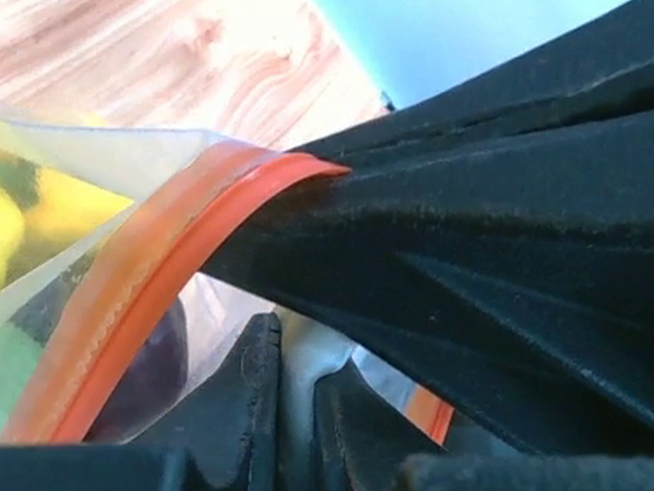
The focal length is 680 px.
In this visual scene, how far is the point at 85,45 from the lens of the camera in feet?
1.21

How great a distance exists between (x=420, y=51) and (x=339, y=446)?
0.53 metres

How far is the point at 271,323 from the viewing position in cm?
13.8

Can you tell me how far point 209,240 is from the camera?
91 millimetres

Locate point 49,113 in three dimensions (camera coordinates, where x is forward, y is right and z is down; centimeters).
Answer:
(34.5, -14.4, -6.8)

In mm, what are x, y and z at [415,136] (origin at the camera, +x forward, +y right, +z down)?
(88, 11, -14)

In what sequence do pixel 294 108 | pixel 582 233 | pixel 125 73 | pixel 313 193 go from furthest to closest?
pixel 294 108, pixel 125 73, pixel 313 193, pixel 582 233

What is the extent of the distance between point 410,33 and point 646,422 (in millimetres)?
516

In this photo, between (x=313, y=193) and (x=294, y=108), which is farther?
(x=294, y=108)

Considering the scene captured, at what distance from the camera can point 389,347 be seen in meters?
0.11

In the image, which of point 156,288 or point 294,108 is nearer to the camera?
point 156,288

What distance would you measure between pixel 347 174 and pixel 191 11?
37.3 centimetres

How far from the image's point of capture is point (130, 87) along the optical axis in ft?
1.26

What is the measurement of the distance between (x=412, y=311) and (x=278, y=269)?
0.02m

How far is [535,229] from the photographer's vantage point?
74 mm

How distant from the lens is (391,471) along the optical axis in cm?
7.4

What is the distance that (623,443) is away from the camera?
97mm

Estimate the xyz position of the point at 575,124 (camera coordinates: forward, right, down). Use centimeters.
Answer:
(7.6, 2.7, -1.3)

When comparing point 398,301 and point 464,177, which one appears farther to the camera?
point 398,301

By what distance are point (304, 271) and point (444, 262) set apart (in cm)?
2.2

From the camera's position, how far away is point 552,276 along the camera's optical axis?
8.5 centimetres

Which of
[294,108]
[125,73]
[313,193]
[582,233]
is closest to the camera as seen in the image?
[582,233]
